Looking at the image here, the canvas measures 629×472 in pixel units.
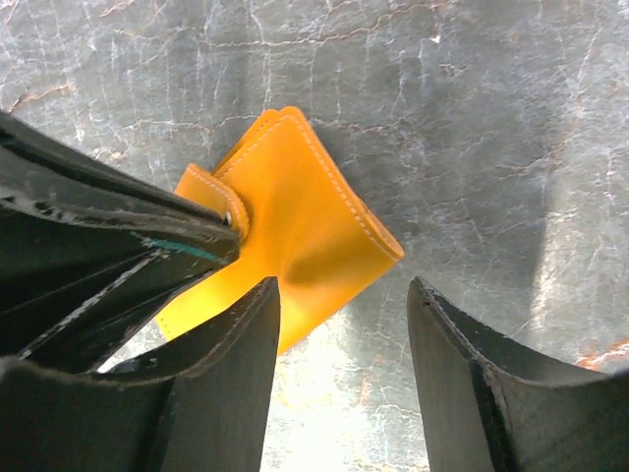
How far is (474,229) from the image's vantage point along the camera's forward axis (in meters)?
0.149

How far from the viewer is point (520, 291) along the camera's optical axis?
145 mm

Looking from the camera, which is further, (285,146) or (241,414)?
(285,146)

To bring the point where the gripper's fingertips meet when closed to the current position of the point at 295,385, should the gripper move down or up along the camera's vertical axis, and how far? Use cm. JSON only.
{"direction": "down", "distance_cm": 4.8}

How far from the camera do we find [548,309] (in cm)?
14.2

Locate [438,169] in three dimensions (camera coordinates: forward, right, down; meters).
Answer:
(0.152, 0.045, -0.024)

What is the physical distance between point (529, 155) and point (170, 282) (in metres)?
0.130

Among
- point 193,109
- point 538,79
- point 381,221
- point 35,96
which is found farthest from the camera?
point 35,96

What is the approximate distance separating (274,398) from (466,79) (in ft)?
0.501

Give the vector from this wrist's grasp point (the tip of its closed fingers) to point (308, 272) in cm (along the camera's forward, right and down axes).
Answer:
(0.6, -1.2, -0.4)

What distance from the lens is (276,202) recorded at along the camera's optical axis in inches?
6.24

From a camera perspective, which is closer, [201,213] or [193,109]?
[201,213]

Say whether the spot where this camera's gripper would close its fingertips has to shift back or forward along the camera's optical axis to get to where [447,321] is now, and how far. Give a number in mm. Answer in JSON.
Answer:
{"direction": "back", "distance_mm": 50}

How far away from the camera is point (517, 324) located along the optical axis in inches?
5.79

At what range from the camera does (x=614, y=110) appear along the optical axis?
0.128m

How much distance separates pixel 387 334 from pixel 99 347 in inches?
3.93

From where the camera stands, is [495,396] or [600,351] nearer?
[495,396]

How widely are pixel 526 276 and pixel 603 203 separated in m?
0.035

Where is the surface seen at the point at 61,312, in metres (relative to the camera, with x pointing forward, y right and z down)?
(0.116, -0.066, 0.020)

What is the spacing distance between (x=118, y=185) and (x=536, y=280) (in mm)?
138

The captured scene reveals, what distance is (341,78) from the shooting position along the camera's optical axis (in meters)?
0.162

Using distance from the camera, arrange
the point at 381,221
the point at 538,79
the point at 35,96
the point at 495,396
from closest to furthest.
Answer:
the point at 495,396 < the point at 538,79 < the point at 381,221 < the point at 35,96

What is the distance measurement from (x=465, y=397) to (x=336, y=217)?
0.084 meters

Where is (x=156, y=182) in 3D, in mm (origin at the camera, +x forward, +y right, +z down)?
(201, -72, -25)

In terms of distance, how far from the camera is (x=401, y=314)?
0.163m

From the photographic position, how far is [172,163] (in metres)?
0.197

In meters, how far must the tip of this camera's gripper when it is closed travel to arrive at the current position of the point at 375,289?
0.023
